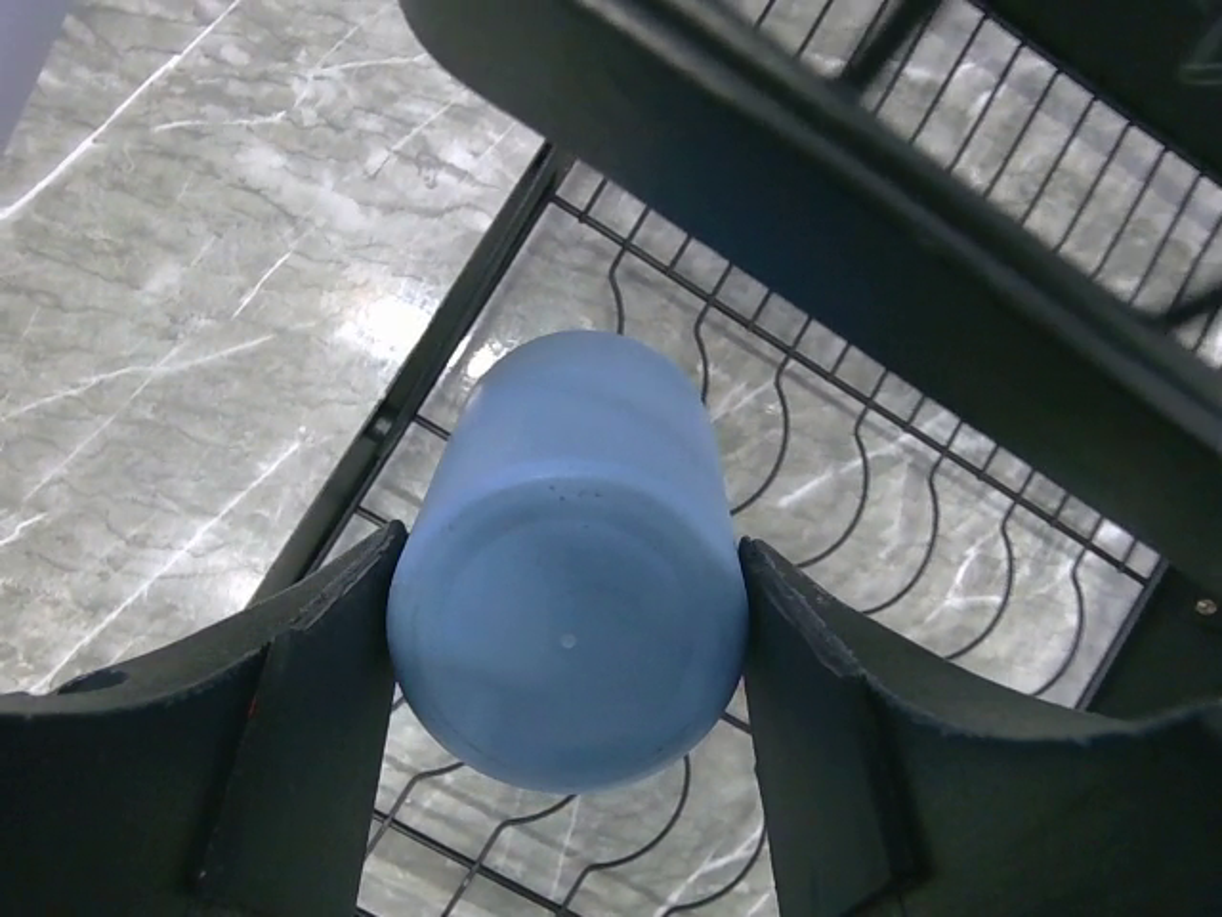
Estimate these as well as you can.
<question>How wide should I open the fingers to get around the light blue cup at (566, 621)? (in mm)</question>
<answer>57 millimeters</answer>
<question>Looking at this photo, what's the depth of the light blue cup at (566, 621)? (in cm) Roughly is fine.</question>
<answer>12 centimeters</answer>
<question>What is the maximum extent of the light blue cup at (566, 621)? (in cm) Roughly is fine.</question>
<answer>9 centimeters</answer>
